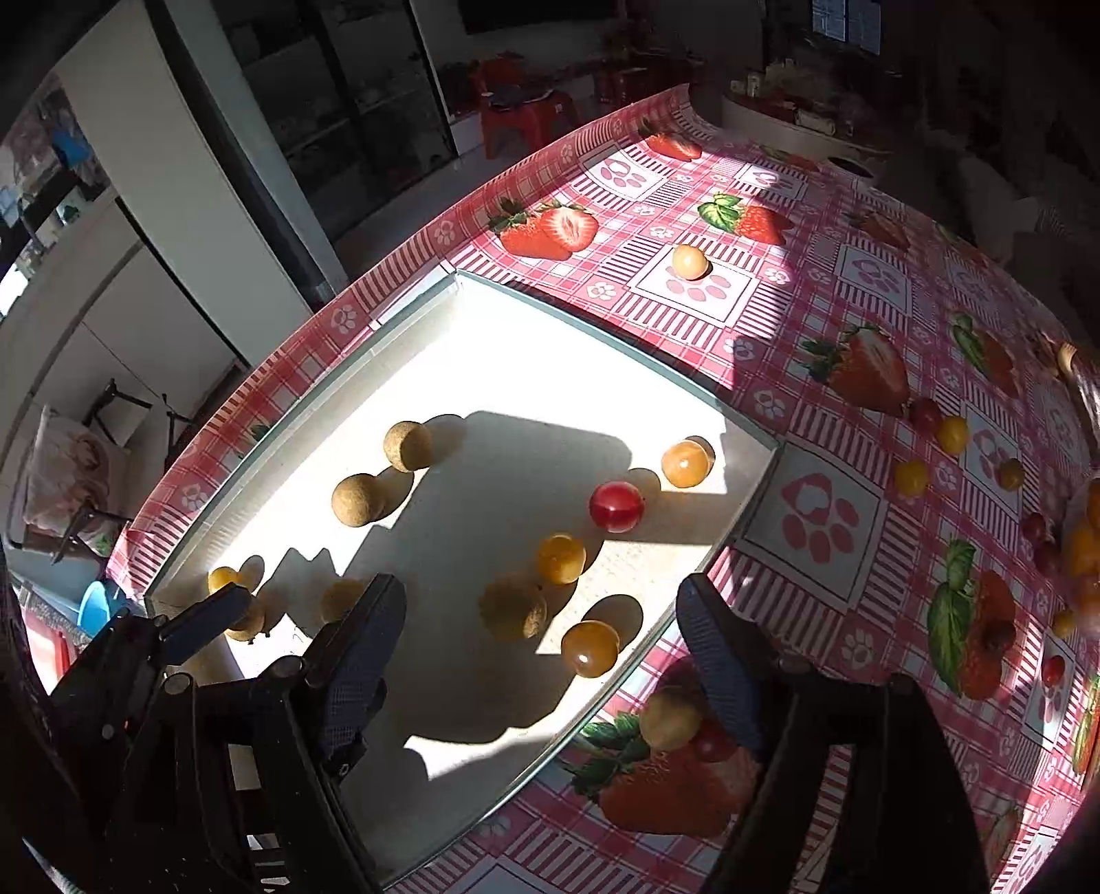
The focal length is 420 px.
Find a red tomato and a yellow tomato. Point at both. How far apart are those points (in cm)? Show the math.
Red tomato: pixel (616, 507), depth ≈ 16.7 cm
Yellow tomato: pixel (561, 559), depth ≈ 16.2 cm
Difference in the image plane ≈ 3.0 cm
Depth difference = 16.7 - 16.2 = 0.5 cm
Distance = √(difference in the image plane² + depth difference²) = √(3.0² + 0.5²) = 3.0 cm
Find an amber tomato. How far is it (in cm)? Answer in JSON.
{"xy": [590, 648], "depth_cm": 13.8}
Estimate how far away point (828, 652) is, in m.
0.14
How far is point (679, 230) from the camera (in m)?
0.28
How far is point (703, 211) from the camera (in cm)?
29.7
